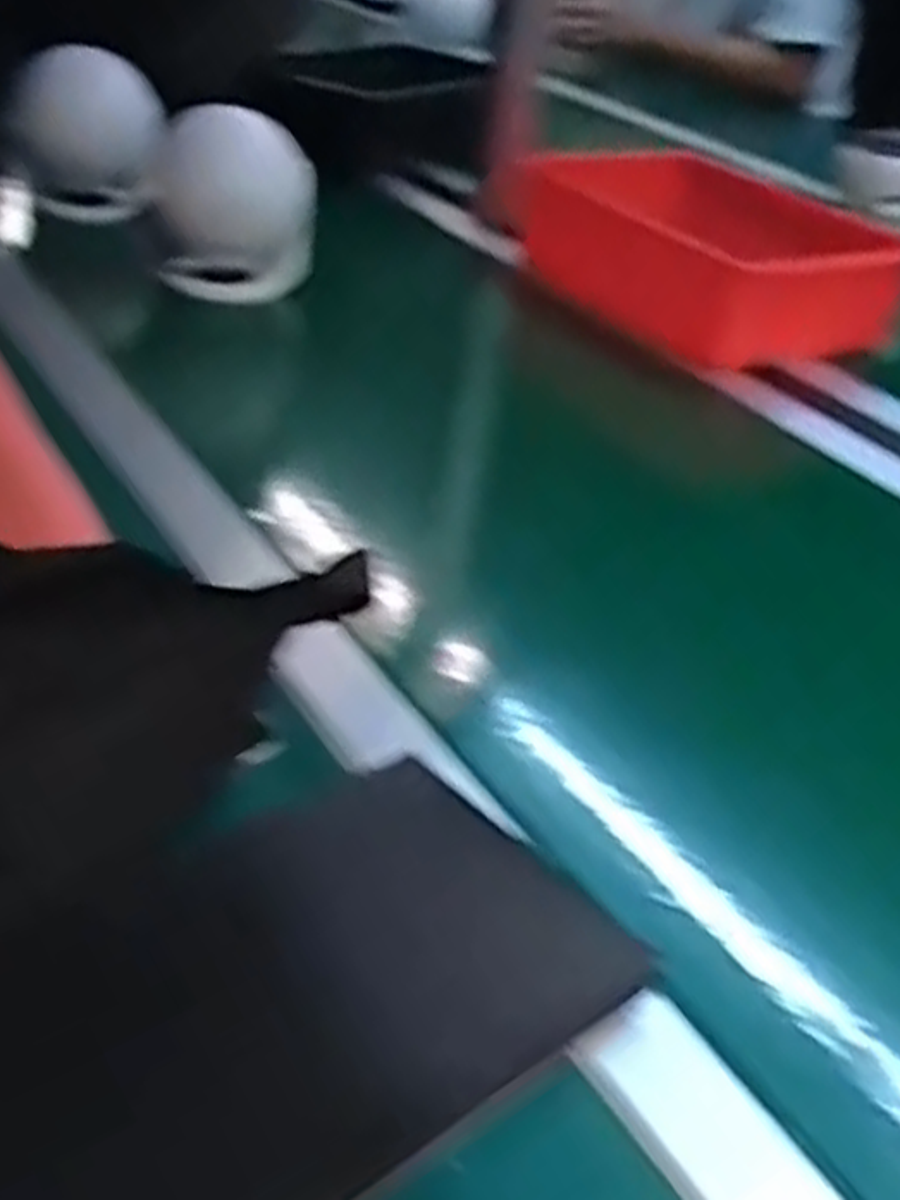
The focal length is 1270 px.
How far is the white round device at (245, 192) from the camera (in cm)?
96.7
